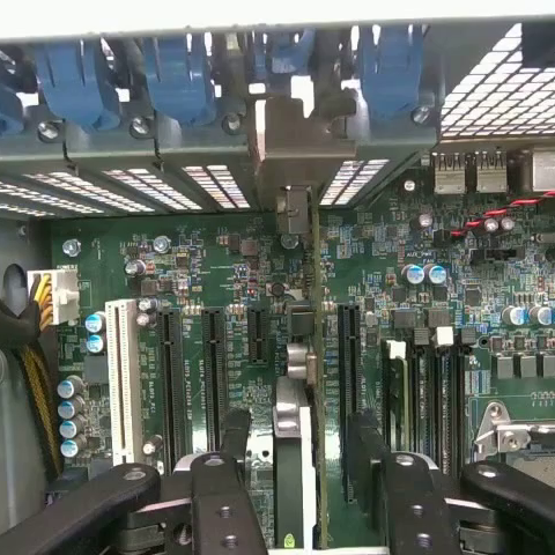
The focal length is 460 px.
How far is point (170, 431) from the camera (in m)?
0.209
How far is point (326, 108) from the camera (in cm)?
9.8
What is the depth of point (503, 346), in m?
0.209
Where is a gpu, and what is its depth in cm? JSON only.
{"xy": [295, 456], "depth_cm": 13.5}
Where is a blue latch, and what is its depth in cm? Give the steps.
Pixel: (176, 76)
Edge pixels: (148, 85), (210, 76)
Size in the image = sqrt((210 - 148)^2 + (85 - 76)^2) = 63 px
True size: about 1.2 cm
Depth = focal length * true size / size in the image = 460 * 1.2 / 63 = 8.8 cm
